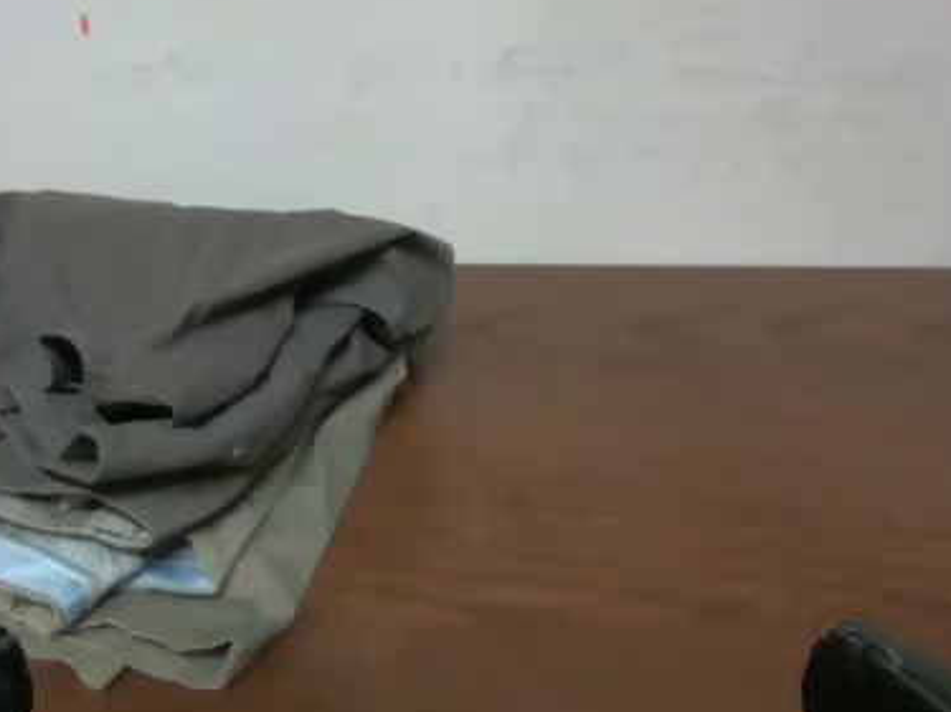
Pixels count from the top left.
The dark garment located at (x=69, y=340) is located 24.3 centimetres from the end effector's fingertips.
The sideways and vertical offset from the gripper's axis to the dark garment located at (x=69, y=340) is 12.7 centimetres to the left and 4.7 centimetres down.
